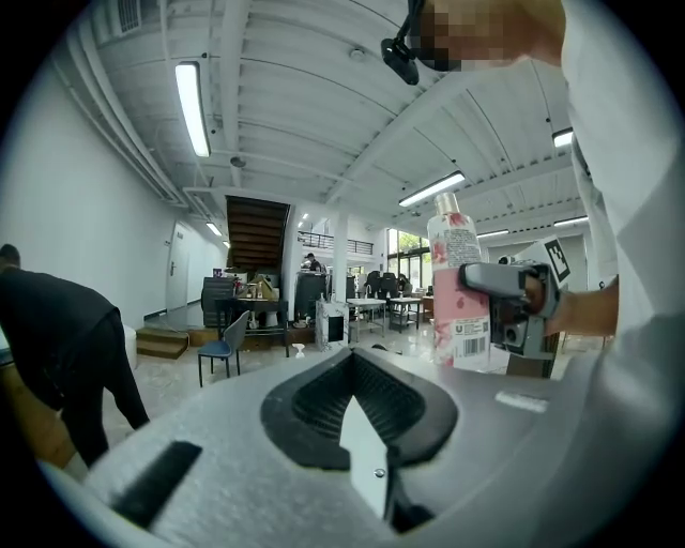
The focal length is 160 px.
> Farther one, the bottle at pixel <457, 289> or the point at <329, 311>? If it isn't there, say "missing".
point at <329, 311>
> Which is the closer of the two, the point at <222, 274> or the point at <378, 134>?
point at <378, 134>
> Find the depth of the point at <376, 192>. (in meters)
2.91
